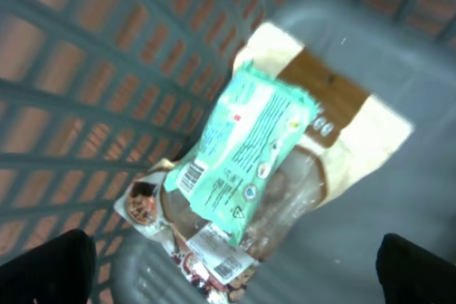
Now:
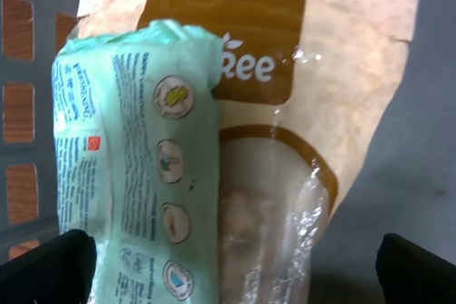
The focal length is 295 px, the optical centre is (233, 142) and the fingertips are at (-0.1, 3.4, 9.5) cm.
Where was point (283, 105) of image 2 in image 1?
[325, 149]
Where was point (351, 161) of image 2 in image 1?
[338, 189]
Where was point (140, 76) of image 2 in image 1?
[283, 108]
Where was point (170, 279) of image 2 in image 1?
[246, 191]
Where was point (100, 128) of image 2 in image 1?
[244, 113]
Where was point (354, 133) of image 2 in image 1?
[345, 178]
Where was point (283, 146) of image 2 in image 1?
[315, 165]
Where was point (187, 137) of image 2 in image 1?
[287, 142]
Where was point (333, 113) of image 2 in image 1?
[342, 164]
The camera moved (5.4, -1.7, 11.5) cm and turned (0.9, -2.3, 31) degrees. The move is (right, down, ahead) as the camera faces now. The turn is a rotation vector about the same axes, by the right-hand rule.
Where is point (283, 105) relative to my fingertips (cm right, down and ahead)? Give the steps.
Match in image 1: (325, 149)
Lens distortion: small
With the camera's turn undone = (325, 149) rotated by (-0.9, 2.3, -31) degrees = (329, 101)
Shift in x = 329 - 283 = 46 px
Pixels from centre = 329 - 233 = 96 px
Depth = (focal length · move right - pixels from centre · move ahead) / shift = (295 · 5.4 - 96 · 11.5) / 46 = (1593 - 1104) / 46 = 489 / 46 = 10.6 cm
Right of the camera = (x - centre x) · depth / focal length = (283 - 233) · 10.6 / 295 = 1.8 cm
Down from the camera = (y - centre y) · depth / focal length = (105 - 142) · 10.6 / 295 = -1.3 cm
Offset = (right, down, depth) - fingertips = (1.8, -1.3, 10.6) - (-0.1, 3.4, 9.5) = (1.9, -4.7, 1.1) cm
Between the fingers? no
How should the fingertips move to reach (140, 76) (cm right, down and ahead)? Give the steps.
Match in image 1: (283, 108)
Lens distortion: small
With the camera's turn undone = (283, 108) rotated by (-0.9, 2.3, -31) degrees = (271, 88)
Shift in x = 271 - 140 = 131 px
Pixels from centre = 271 - 233 = 38 px
Depth = (focal length · move right - pixels from centre · move ahead) / shift = (295 · 5.4 - 38 · 11.5) / 131 = (1593 - 437) / 131 = 1156 / 131 = 8.8 cm
Right of the camera = (x - centre x) · depth / focal length = (140 - 233) · 8.8 / 295 = -2.8 cm
Down from the camera = (y - centre y) · depth / focal length = (76 - 142) · 8.8 / 295 = -2.0 cm
Offset = (right, down, depth) - fingertips = (-2.8, -2.0, 8.8) - (-0.1, 3.4, 9.5) = (-2.7, -5.4, -0.7) cm
Between the fingers? no
